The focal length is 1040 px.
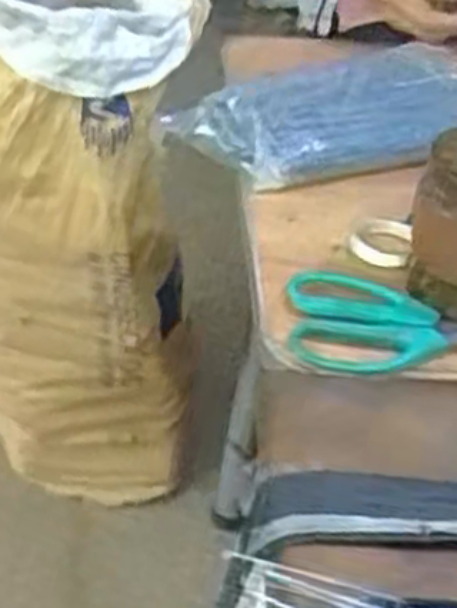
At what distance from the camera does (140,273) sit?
3.568 ft

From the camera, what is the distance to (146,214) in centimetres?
108.5

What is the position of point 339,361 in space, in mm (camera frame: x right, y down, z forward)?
(68, 36, 650)

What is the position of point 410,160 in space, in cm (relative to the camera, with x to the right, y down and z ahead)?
(13.9, -11.0, 81.1)

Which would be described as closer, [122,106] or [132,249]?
[122,106]

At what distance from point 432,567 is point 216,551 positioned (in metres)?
0.78

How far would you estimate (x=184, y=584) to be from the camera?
1215mm

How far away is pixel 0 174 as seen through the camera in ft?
3.35

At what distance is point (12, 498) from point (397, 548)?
2.824 feet

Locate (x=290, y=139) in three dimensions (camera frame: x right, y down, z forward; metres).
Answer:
(0.047, -0.126, 0.798)

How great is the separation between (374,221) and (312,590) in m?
0.34

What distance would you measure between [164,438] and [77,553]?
17.3 centimetres

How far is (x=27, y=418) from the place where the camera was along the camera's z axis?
1.19 meters

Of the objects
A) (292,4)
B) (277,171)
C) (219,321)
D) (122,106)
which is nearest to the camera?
(277,171)

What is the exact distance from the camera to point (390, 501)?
0.55m

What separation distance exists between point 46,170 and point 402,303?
17.60 inches

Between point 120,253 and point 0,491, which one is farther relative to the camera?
point 0,491

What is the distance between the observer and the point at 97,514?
1.30 m

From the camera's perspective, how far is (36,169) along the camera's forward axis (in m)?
1.00

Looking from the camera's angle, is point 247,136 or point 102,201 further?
point 102,201

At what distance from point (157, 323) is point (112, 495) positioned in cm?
28.9

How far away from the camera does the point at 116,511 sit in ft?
4.26

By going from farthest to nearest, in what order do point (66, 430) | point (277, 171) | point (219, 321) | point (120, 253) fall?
1. point (219, 321)
2. point (66, 430)
3. point (120, 253)
4. point (277, 171)
